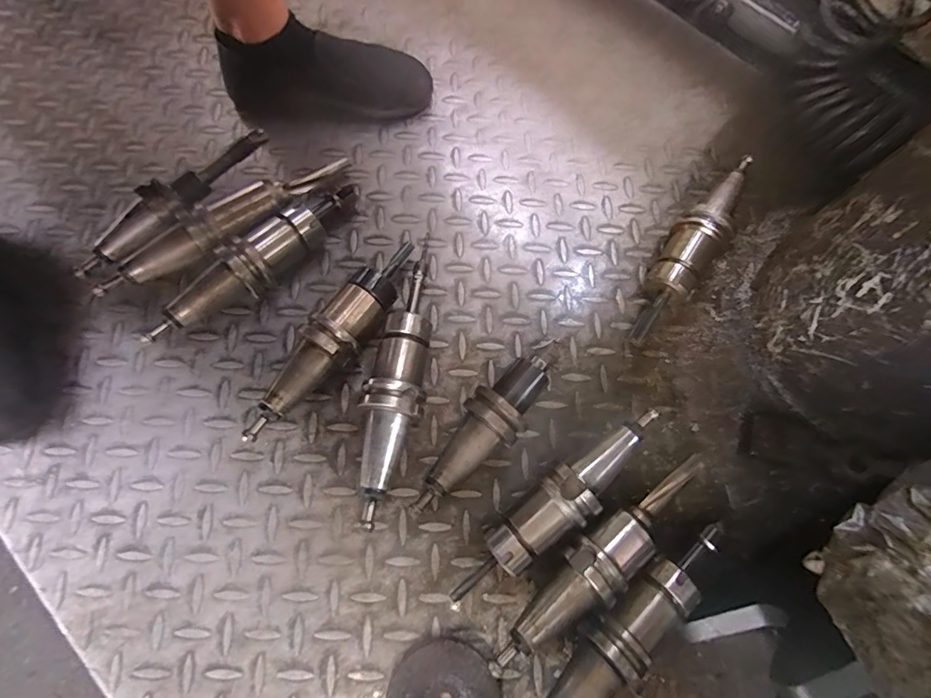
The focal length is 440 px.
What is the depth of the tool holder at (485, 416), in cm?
41.9
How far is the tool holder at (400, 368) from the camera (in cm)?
43.2
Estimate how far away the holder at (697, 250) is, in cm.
48.9
